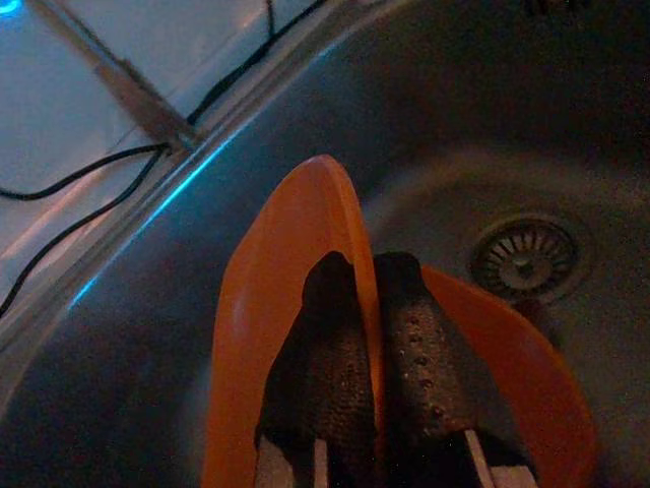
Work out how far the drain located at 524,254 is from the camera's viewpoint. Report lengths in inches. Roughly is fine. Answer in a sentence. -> The range from the camera to the drain located at 524,254 is 14 in.
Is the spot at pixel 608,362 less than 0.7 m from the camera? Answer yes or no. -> yes
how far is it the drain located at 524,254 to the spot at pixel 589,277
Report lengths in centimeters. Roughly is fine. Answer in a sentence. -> Going straight from the drain located at 524,254 to the spot at pixel 589,277 covers 5 cm.
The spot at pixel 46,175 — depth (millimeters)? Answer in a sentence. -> In this image, the depth of the spot at pixel 46,175 is roughly 379 mm.
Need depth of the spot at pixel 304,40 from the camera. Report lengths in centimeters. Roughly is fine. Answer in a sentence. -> From where the picture was taken, the spot at pixel 304,40 is about 40 cm away.
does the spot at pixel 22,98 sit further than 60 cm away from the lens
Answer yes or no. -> no
